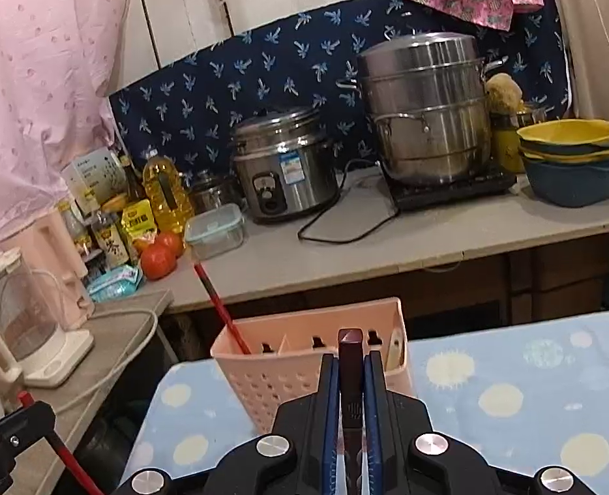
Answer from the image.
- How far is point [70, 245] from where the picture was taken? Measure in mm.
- 723 mm
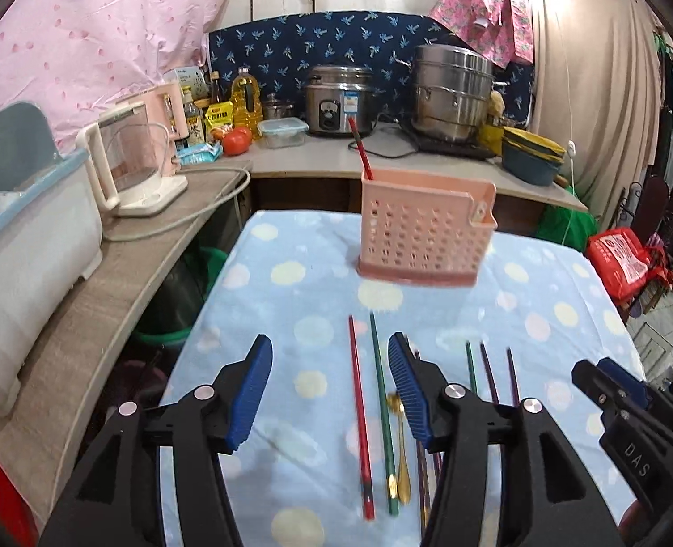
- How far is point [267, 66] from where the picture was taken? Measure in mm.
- 926 mm
